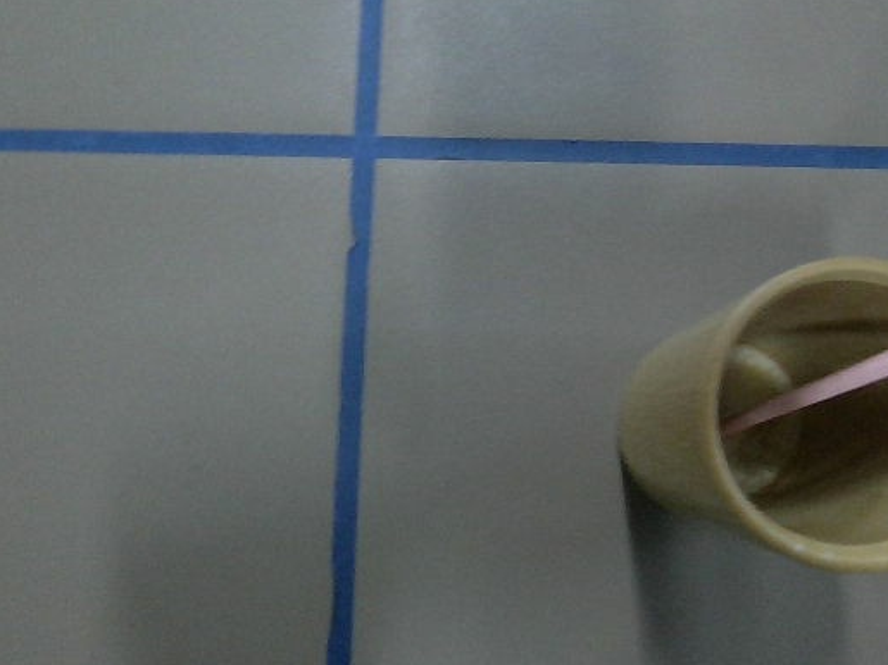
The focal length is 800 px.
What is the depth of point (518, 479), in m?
0.33
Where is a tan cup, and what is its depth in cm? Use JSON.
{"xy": [862, 481], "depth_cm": 26.0}
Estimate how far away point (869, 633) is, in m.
0.33
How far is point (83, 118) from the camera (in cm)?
34.5
